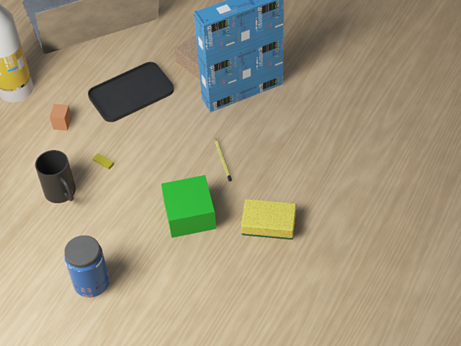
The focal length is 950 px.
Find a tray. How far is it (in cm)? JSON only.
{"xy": [130, 91], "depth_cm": 236.6}
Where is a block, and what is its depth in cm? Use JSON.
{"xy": [103, 161], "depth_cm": 222.4}
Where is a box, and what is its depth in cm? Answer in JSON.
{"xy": [189, 206], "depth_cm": 206.5}
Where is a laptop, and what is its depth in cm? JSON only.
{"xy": [84, 19], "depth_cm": 238.5}
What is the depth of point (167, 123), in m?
2.302
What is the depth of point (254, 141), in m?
2.257
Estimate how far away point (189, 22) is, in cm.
251.4
